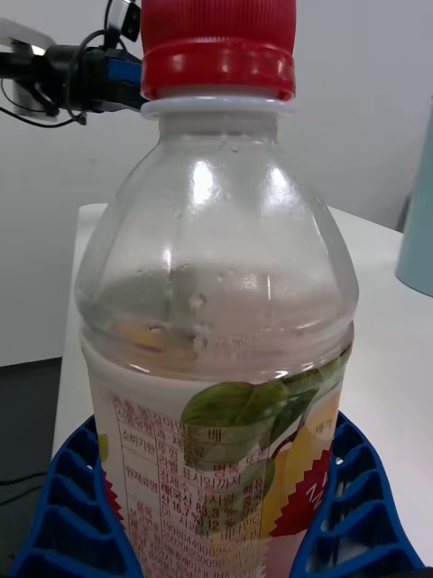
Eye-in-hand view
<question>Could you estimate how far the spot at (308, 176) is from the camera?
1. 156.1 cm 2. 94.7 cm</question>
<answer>1</answer>
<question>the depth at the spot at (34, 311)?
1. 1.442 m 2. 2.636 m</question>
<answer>1</answer>
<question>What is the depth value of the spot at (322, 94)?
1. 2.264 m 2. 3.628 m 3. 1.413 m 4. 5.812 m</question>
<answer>3</answer>
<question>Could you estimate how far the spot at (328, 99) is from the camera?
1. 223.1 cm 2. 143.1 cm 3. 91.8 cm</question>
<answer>2</answer>
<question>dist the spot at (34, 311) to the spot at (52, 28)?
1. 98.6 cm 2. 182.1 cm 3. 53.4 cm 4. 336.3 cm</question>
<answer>1</answer>
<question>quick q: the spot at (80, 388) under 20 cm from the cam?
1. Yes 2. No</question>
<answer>2</answer>
